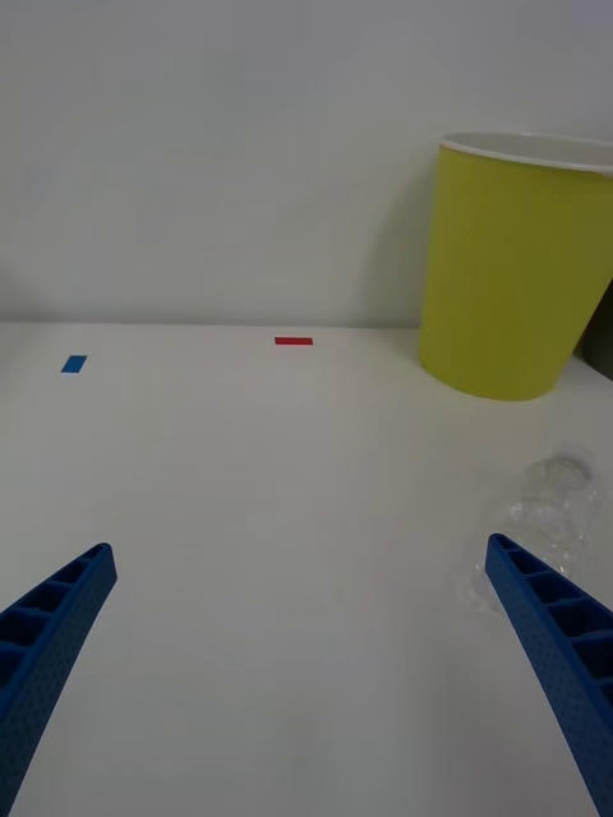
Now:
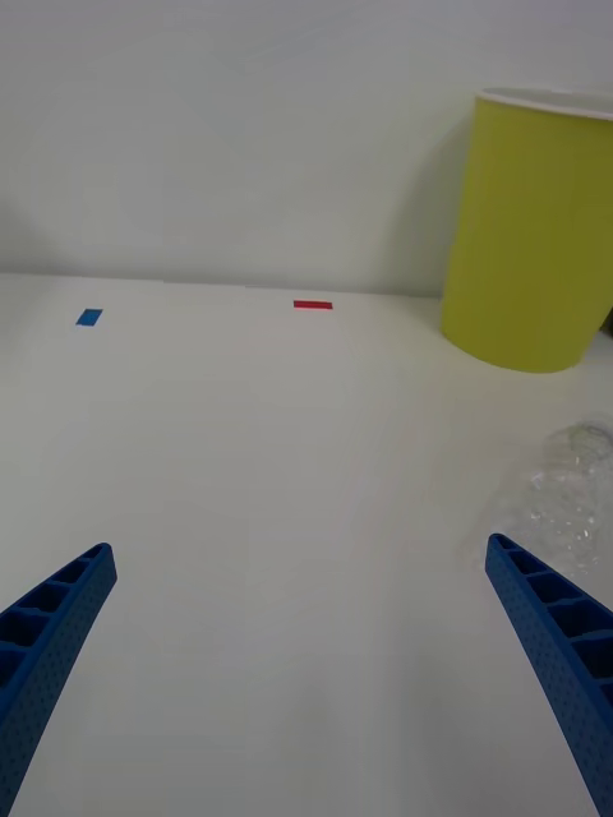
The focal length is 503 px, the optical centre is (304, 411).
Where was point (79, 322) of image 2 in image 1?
[64, 369]
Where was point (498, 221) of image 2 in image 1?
[467, 261]
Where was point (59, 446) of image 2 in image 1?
[46, 501]
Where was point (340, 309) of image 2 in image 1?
[320, 344]
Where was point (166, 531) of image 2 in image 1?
[154, 585]
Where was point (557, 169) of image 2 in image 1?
[519, 213]
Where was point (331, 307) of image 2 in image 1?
[311, 342]
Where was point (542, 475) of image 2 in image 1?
[519, 508]
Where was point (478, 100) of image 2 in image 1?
[441, 147]
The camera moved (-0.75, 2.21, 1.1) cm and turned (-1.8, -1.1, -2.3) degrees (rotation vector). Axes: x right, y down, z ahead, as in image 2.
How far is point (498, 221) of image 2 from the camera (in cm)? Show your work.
Same point in image 1: (467, 261)
Lens distortion: small
Corrected for the turn = (467, 261) rotated by (1.8, 1.1, 2.3) degrees = (486, 250)
Shift in y = 250 - 221 = 29 px
Pixels from centre = 250 - 411 = -161 px
Depth = (focal length * move down - pixels from centre * move ahead) / shift = (503 * 2.21 - (-161) * 1.1) / 29 = (1111.63 - (-177.1)) / 29 = 1288.73 / 29 = 44.4 cm
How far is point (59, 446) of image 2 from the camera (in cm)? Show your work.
Same point in image 1: (46, 501)
Lens distortion: small
Corrected for the turn = (46, 501) rotated by (1.8, 1.1, 2.3) degrees = (56, 474)
Shift in y = 474 - 446 = 28 px
Pixels from centre = 474 - 411 = 63 px
Depth = (focal length * move down - pixels from centre * move ahead) / shift = (503 * 2.21 - 63 * 1.1) / 28 = (1111.63 - 69.3) / 28 = 1042.33 / 28 = 37.2 cm
